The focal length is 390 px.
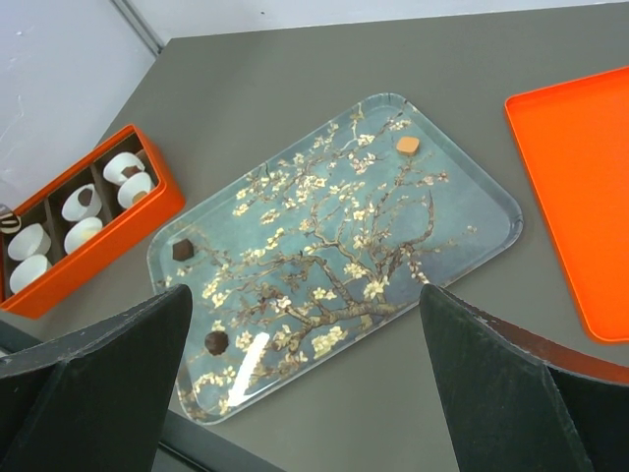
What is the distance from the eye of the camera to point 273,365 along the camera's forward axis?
444 millimetres

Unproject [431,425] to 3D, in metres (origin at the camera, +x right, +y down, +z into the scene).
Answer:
(0.113, 0.178, 0.366)

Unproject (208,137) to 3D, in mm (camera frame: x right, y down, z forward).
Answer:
(-190, -184, 691)

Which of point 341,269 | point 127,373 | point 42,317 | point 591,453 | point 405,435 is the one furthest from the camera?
point 42,317

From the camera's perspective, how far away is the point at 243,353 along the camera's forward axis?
0.463 meters

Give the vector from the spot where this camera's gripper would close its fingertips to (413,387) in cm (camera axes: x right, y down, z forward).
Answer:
(10.3, 13.0, 23.8)

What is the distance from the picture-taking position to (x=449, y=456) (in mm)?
350

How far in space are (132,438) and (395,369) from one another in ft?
1.113

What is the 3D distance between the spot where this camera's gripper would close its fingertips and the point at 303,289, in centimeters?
32.8

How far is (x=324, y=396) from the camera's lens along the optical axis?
0.411 metres

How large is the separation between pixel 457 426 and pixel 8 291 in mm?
731

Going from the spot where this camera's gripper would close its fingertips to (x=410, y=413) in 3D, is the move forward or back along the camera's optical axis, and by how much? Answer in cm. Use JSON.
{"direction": "forward", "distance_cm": 22.8}

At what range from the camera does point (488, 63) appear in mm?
554

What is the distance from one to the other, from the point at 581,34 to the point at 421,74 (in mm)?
215

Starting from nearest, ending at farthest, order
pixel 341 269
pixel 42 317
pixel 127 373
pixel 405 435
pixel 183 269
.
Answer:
1. pixel 127 373
2. pixel 405 435
3. pixel 341 269
4. pixel 183 269
5. pixel 42 317

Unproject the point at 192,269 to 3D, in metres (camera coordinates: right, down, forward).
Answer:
(-0.175, 0.044, 0.550)

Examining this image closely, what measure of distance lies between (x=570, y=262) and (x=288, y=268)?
31.5 centimetres

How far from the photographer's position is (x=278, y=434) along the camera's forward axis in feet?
1.345

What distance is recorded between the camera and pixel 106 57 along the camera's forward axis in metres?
0.859

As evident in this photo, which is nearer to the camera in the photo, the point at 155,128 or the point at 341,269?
the point at 341,269

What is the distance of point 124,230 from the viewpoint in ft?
1.943

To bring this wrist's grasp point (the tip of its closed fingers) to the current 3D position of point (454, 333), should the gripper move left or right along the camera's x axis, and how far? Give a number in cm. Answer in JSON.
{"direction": "right", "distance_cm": 4.6}

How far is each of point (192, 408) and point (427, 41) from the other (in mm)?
634

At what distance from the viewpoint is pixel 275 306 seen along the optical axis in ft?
1.567

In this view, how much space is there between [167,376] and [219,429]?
0.360m

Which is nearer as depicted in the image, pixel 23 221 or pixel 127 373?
pixel 127 373

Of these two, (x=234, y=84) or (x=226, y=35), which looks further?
(x=226, y=35)
